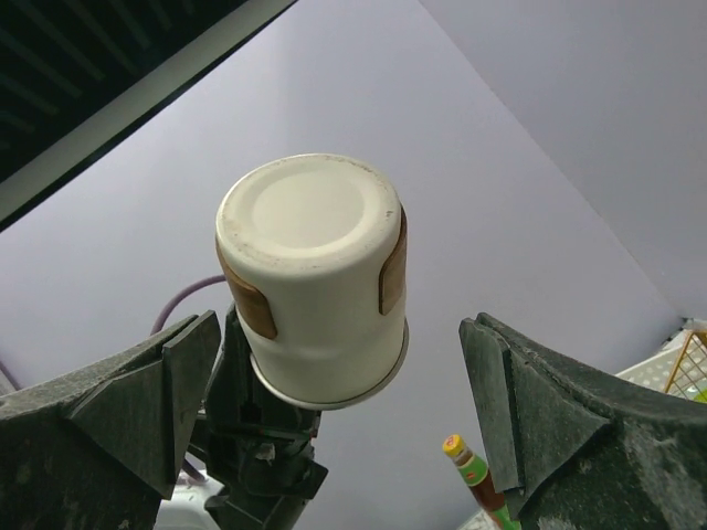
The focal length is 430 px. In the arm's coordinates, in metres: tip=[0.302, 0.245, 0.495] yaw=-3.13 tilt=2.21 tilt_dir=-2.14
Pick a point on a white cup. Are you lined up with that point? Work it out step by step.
White cup: pixel (313, 225)
Going straight down, the gripper lands at: (339, 324)
Error right in the picture: about 0.014 m (as if seen from straight overhead; perspective puts the point's pixel left of the landing spot)
Error up in the picture: about -0.008 m (as if seen from straight overhead; perspective puts the point's pixel above the landing spot)
Picture right, in the arm's axes = (cos(yaw), sin(yaw)) = (cos(-3.13), sin(-3.13)) = (-1.000, -0.012)
Picture up, in the arm's axes = (-sin(yaw), cos(yaw)) = (0.012, -1.000)
Move = error right * picture right + error up * picture up = 0.014 * (-1.000, -0.012) + (-0.008) * (0.012, -1.000) = (-0.014, 0.008) m
Target = tip + move = (0.302, 0.245) + (-0.014, 0.008) = (0.288, 0.253) m
Distance to move = sqrt((-0.014)^2 + 0.008^2) = 0.016 m
Lined up (within 0.02 m)? 0.016 < 0.02, so yes
